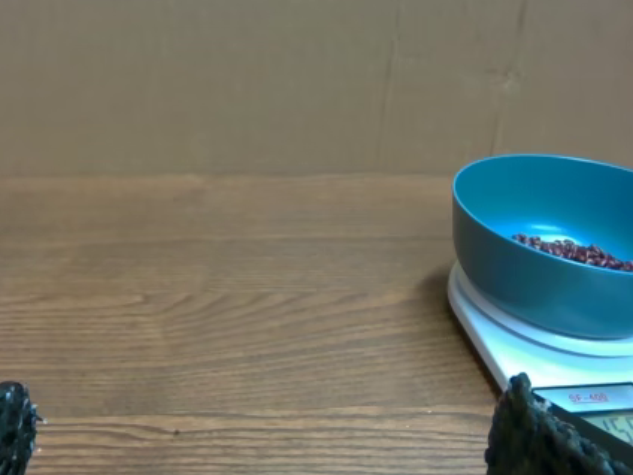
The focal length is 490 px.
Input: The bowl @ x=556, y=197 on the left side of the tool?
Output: No.
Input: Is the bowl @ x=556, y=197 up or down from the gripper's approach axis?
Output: down
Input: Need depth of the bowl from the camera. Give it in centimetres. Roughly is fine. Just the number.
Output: 39
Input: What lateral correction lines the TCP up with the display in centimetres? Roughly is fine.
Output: 20 to the right
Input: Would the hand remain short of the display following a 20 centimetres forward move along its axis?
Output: No.
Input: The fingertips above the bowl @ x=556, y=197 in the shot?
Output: No.
